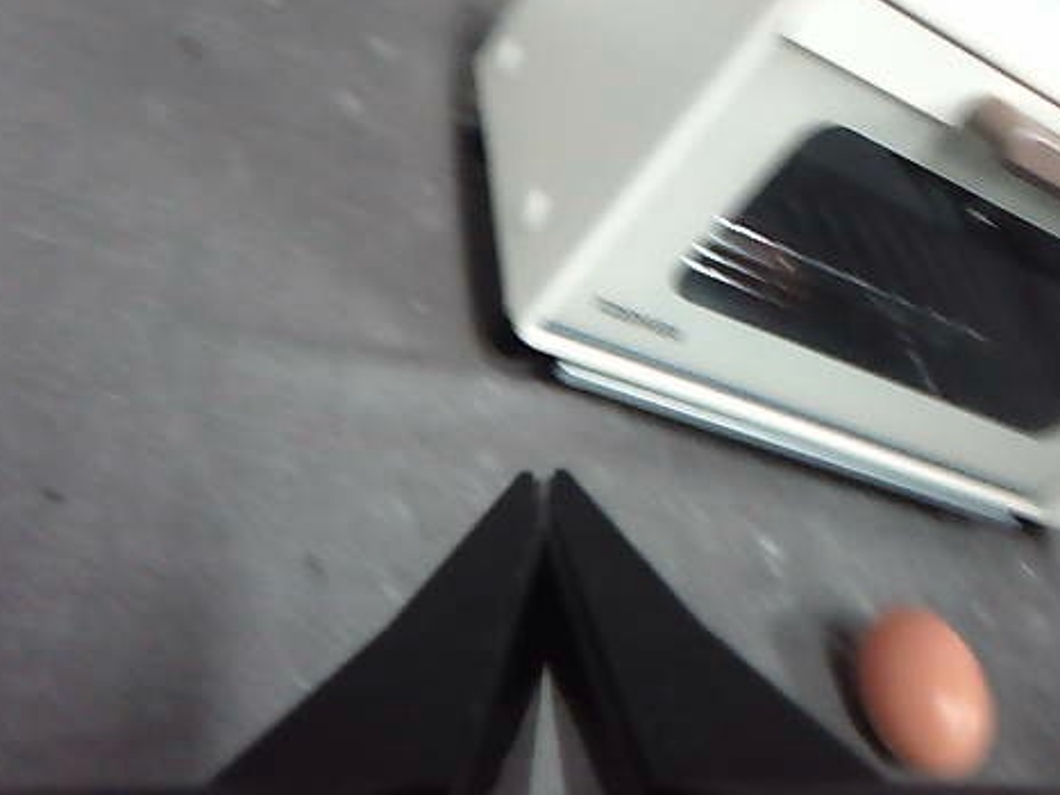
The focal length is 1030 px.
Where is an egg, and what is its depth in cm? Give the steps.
Position in the image: (924, 693)
Endpoints: (874, 728), (976, 660)
Size in the image = sqrt((976 - 874)^2 + (728 - 660)^2) = 123 px
True size: about 4.6 cm
Depth = focal length * true size / size in the image = 1030 * 4.6 / 123 = 38.5 cm
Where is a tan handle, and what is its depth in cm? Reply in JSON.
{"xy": [1036, 153], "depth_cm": 32.1}
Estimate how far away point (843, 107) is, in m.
0.34
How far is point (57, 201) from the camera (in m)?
0.35
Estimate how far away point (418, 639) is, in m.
0.08
